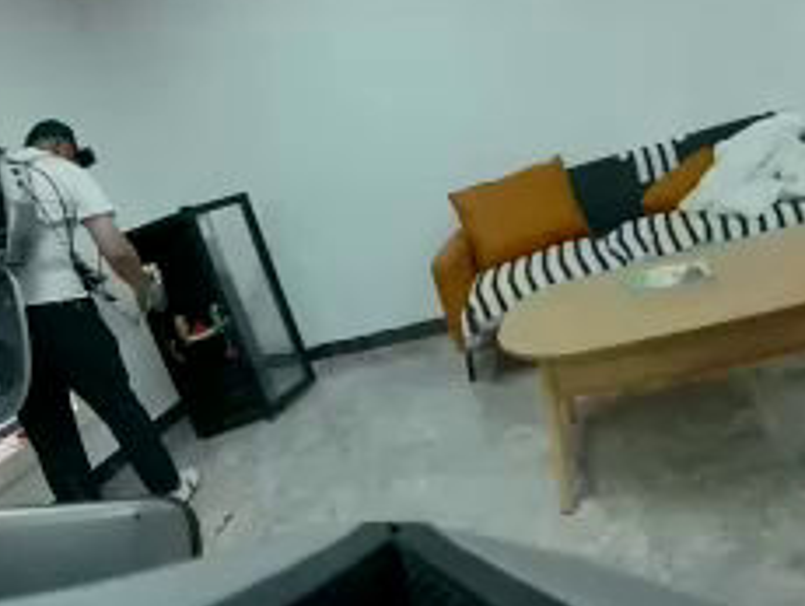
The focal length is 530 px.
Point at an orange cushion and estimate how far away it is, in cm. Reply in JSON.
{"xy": [512, 215], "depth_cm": 214.1}
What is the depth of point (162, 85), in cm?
273.9
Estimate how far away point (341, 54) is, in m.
2.435
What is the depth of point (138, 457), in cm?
169.1
